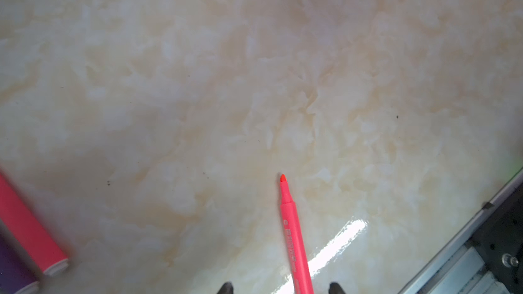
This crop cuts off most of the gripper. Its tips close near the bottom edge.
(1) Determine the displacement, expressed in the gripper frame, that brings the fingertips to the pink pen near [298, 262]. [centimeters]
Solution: Right 1.7 cm; down 6.9 cm; forward 7.7 cm
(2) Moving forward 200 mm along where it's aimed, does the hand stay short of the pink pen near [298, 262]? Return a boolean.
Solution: False
